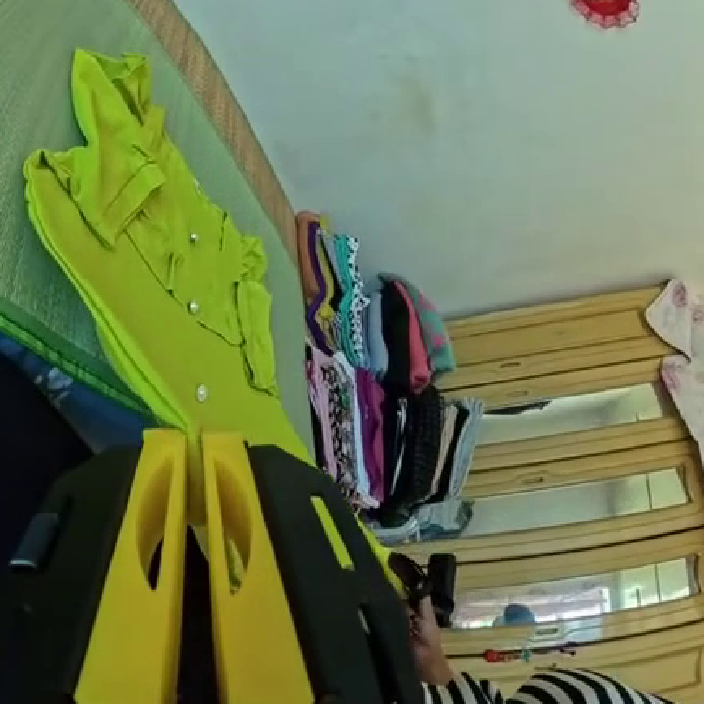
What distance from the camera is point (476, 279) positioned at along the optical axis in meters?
2.22

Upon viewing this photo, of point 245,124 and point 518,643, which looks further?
point 518,643

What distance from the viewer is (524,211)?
1845mm

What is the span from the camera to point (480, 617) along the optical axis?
5.764 ft

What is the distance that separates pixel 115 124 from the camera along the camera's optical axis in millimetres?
493

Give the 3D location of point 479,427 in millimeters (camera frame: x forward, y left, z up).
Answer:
(1812, -514, -276)

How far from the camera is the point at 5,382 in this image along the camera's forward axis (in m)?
0.30

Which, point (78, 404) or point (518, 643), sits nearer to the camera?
point (78, 404)

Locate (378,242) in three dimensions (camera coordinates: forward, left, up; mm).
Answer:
(1930, -123, 453)

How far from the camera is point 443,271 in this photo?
2139 millimetres

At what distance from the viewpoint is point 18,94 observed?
0.37 metres

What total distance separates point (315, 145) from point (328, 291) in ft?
1.60

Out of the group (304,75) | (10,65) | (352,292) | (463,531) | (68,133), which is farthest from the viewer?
(463,531)

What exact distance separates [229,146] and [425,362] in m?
1.17

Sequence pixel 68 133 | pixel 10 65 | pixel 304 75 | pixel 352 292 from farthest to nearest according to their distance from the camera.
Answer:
1. pixel 352 292
2. pixel 304 75
3. pixel 68 133
4. pixel 10 65

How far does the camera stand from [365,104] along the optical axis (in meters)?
1.37

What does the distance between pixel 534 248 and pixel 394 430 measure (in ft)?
3.47

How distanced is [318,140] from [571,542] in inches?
72.72

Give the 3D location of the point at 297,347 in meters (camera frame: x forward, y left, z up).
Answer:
(1.280, 0.150, 0.014)

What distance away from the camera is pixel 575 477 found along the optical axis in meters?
1.95

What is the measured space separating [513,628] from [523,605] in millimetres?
108

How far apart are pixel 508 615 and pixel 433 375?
1074 millimetres

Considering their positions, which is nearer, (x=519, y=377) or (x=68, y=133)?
(x=68, y=133)
